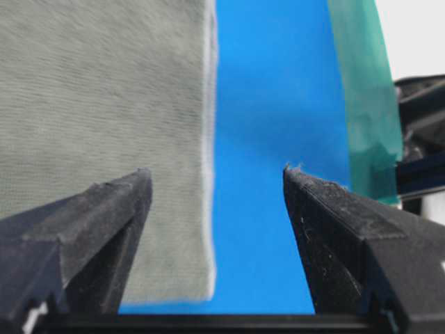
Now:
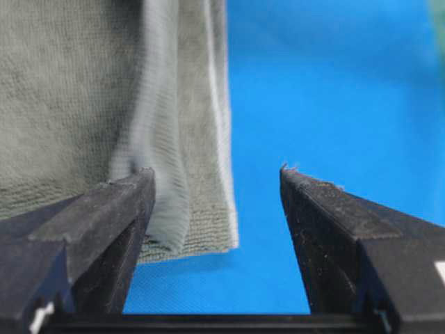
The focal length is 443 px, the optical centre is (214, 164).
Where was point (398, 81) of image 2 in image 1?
[311, 173]
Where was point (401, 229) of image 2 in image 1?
on the gripper
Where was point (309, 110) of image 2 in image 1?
[230, 192]
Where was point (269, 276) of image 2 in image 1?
out of view
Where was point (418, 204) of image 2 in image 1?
hidden
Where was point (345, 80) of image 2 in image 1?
[266, 167]
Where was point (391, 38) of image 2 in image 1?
[310, 134]
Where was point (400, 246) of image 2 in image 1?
on the gripper
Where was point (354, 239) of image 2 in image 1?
on the gripper
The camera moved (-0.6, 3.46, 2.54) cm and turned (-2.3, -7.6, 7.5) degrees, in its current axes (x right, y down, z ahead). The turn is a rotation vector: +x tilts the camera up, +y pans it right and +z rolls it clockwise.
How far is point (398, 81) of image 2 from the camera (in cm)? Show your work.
Same point in image 1: (311, 173)
Lens distortion: small
Without the rotation = (311, 173) rotated by (2.3, 7.6, -7.5) degrees = (374, 138)
Parallax in y = 138 - 81 = 57 px
Pixels from centre = 138 - 164 = -26 px
Depth = (focal length * move down - pixels from centre * move ahead) / parallax = (443 * 3.46 - (-26) * 2.54) / 57 = (1532.78 - (-66.04)) / 57 = 1598.82 / 57 = 28.0 cm
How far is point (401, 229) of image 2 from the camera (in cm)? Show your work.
Same point in image 1: it moves with the camera, so can't triangulate
Estimated depth: about 9.0 cm
